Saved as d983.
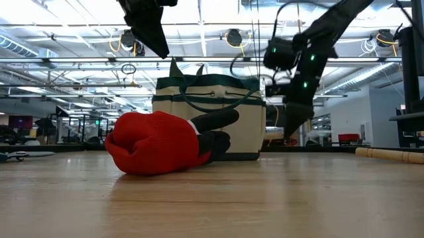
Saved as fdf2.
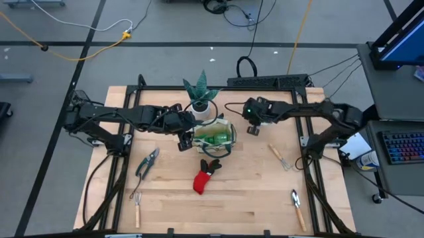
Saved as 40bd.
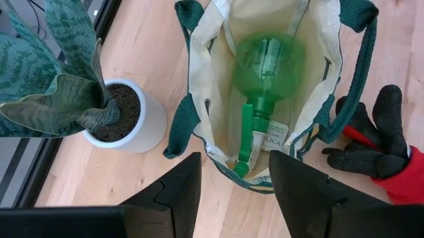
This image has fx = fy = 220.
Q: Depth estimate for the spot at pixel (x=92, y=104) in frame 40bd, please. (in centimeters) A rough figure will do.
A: 21cm
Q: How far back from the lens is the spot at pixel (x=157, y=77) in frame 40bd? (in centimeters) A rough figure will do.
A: 36cm
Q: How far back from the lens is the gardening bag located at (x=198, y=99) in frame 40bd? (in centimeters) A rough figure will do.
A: 19cm
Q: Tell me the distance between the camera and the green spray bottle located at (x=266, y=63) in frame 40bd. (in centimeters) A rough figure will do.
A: 25cm
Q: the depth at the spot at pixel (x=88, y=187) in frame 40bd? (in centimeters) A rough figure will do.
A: 34cm
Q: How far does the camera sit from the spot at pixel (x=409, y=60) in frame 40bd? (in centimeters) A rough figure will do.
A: 29cm
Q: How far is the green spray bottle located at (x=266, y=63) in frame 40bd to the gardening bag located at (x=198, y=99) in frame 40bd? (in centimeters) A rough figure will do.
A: 11cm
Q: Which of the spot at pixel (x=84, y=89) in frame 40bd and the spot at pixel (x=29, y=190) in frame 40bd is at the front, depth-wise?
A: The spot at pixel (x=84, y=89) in frame 40bd
